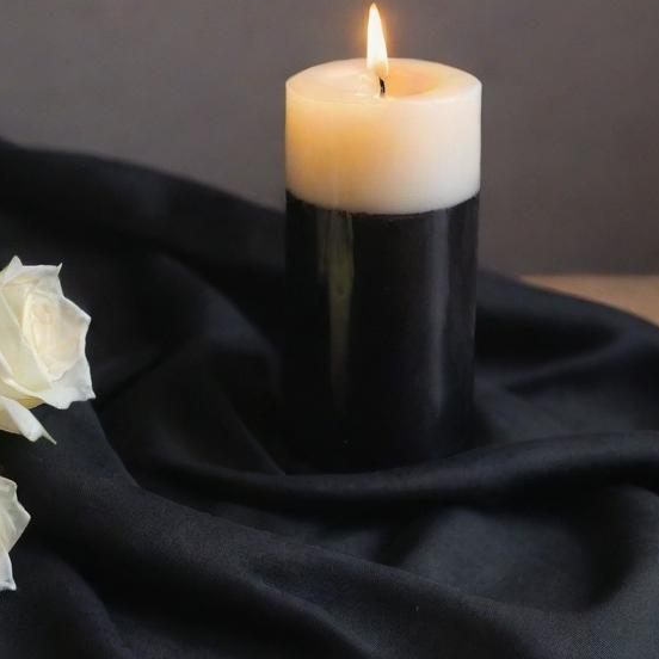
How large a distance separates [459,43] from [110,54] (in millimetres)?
255

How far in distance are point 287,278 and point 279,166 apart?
0.36 meters

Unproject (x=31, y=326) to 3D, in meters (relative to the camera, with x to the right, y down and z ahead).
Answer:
(-0.14, 0.00, 0.71)

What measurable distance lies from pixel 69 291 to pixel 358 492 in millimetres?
268

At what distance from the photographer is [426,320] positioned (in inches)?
32.6

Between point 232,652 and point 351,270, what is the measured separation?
0.22 metres

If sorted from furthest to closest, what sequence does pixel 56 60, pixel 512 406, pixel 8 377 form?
pixel 56 60, pixel 512 406, pixel 8 377

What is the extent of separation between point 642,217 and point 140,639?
26.1 inches

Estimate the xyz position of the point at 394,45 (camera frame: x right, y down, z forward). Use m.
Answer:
(0.05, -0.21, 1.17)

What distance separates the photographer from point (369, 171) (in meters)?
0.81

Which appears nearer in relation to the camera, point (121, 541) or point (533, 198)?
point (121, 541)

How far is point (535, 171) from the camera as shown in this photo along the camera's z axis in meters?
1.22

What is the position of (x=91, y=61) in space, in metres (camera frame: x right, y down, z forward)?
(-0.17, -0.20, 1.15)

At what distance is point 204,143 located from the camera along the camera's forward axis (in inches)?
46.9

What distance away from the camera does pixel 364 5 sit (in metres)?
1.15

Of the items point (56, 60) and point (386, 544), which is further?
point (56, 60)

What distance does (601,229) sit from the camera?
124cm

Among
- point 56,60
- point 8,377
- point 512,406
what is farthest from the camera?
point 56,60

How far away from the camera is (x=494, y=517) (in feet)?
2.70

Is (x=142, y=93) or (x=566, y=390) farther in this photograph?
(x=142, y=93)

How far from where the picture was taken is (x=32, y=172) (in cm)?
101

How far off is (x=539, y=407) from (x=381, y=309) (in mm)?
175

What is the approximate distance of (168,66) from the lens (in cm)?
116
